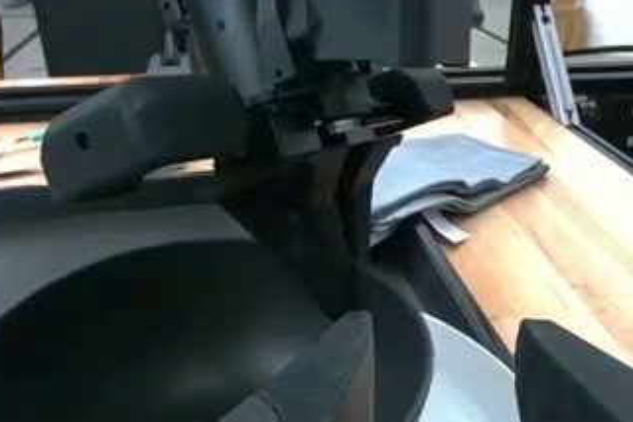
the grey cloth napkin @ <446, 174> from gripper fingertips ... 39.3 centimetres
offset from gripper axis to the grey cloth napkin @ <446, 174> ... right by 3.4 centimetres / down by 7.4 centimetres
